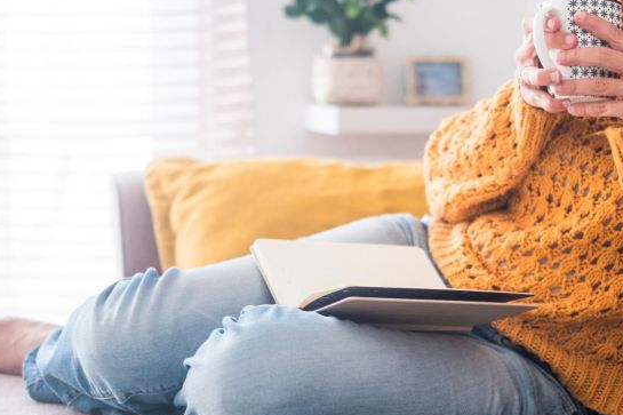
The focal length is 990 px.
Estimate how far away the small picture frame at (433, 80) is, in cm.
300.4
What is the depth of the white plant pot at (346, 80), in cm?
278.3
